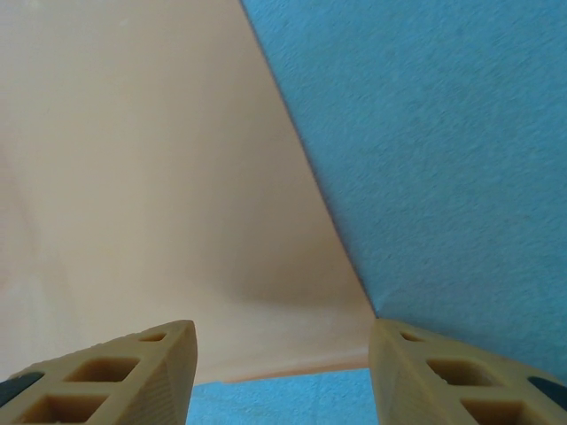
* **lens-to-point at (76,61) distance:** 11.6 cm
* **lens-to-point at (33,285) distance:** 15.8 cm
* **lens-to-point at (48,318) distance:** 15.9 cm
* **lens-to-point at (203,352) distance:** 12.4 cm
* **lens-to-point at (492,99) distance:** 7.2 cm
